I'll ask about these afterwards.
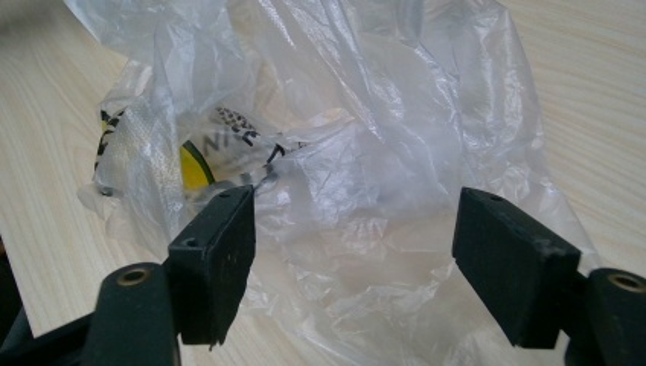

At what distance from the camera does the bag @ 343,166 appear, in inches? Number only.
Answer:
7.0
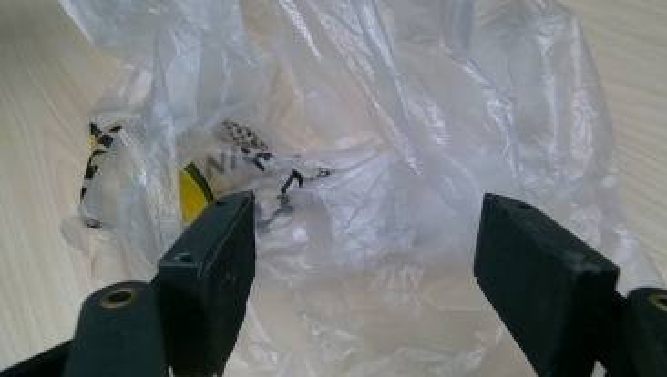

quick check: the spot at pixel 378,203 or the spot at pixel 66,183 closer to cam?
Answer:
spot at pixel 378,203
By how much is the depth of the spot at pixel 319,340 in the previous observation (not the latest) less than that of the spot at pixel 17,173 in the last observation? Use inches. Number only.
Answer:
4.4
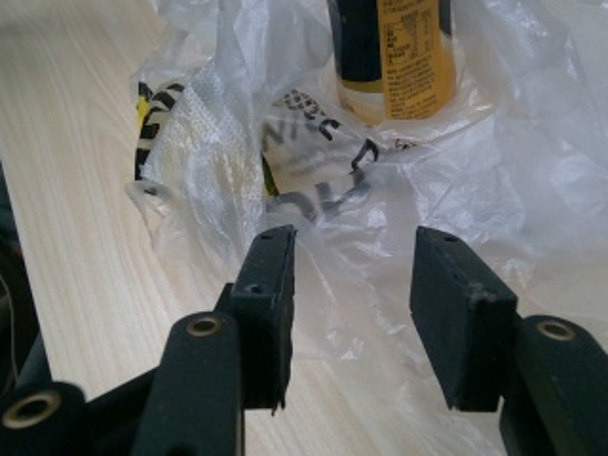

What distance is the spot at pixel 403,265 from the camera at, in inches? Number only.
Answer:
6.4
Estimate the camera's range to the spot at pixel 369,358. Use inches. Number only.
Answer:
6.0
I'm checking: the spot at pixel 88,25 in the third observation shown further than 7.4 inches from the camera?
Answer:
yes
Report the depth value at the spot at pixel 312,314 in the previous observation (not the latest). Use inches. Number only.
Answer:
7.1
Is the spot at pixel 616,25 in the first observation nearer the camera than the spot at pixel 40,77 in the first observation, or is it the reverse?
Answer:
spot at pixel 616,25 in the first observation
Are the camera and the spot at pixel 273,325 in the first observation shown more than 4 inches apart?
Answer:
yes
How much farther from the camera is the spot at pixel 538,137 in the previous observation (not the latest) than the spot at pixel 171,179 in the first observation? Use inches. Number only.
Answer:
1.1
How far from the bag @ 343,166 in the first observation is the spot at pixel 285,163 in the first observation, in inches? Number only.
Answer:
1.3
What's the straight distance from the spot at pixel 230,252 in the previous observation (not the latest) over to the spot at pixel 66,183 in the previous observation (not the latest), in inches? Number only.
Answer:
9.5
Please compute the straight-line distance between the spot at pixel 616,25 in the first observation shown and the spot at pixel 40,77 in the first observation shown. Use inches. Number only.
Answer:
20.7
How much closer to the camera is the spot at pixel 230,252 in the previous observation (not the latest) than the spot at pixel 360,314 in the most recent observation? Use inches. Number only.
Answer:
3.2
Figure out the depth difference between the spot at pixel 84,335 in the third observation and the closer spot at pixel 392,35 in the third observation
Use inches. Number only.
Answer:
1.0
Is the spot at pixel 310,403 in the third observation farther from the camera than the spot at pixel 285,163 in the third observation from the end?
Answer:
no
